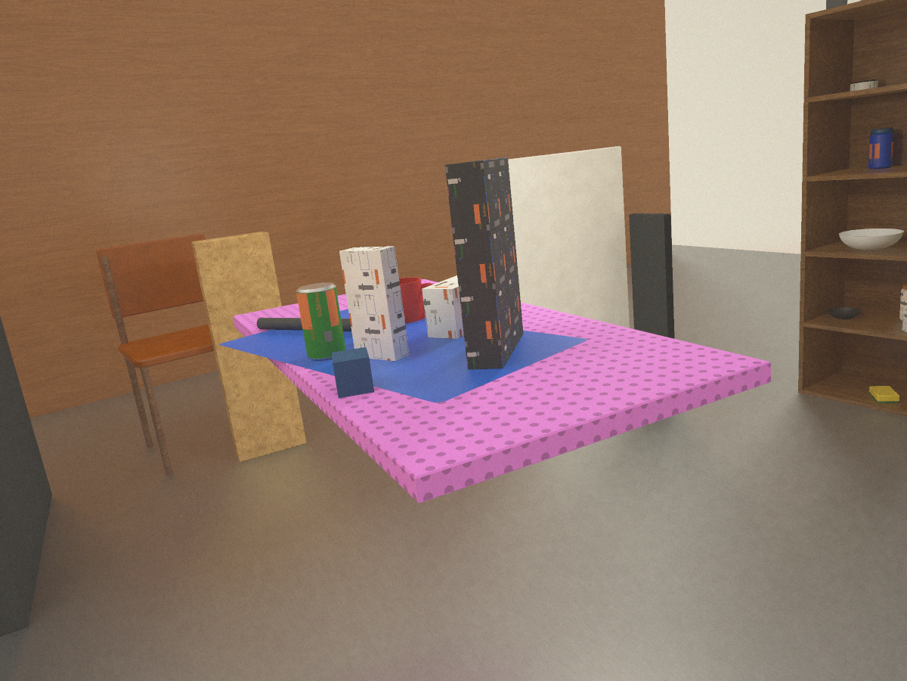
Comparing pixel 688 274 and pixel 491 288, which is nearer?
pixel 491 288

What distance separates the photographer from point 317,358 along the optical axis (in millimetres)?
1126

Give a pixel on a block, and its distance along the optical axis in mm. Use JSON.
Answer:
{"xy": [352, 372], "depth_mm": 925}

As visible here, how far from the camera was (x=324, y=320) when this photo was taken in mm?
1110

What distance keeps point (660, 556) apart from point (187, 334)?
6.690 feet

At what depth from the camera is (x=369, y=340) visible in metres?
1.096

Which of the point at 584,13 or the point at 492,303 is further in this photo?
the point at 584,13

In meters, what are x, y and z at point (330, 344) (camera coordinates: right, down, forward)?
(-0.204, 0.007, 1.122)

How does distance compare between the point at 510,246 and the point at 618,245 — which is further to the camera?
the point at 618,245

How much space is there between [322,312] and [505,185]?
358mm

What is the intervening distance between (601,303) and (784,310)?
169.7 centimetres

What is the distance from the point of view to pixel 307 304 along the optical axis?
110.3 centimetres

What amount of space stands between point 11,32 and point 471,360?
341.1cm

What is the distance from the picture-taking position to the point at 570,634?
1480mm

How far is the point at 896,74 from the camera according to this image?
2.384 meters

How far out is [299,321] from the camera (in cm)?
135.9

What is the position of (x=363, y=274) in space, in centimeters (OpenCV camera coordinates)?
(-14.2, -10.4, 106.3)

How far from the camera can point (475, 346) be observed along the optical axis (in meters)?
0.976
